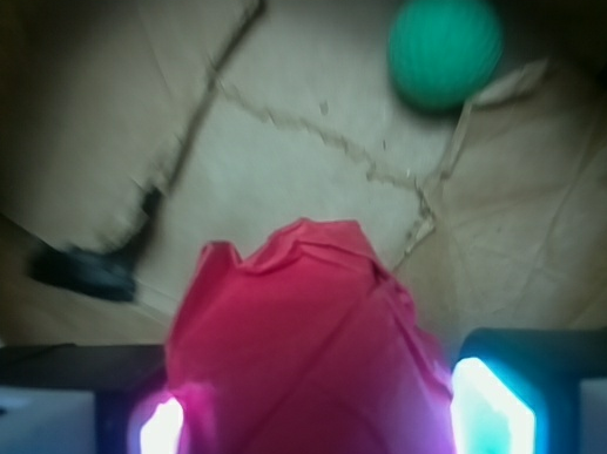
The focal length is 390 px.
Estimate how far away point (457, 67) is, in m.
0.12
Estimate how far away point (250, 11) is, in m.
0.16
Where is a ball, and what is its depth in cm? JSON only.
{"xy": [445, 46], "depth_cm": 12.2}
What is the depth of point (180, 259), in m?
0.17
